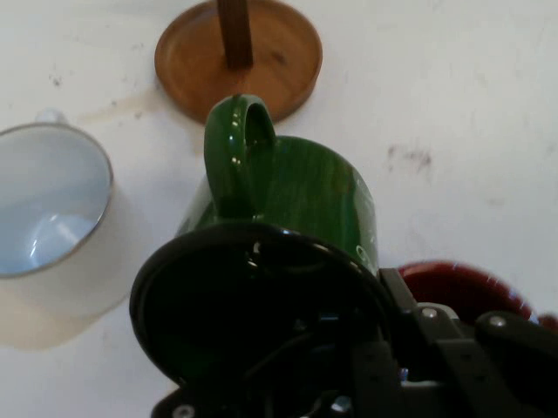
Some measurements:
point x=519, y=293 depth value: 14.5 in
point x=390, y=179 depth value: 16.4 in
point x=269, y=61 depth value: 18.8 in
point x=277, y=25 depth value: 19.6 in
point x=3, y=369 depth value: 14.3 in
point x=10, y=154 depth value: 13.6 in
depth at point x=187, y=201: 16.5 in
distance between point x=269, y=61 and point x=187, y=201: 6.1 in
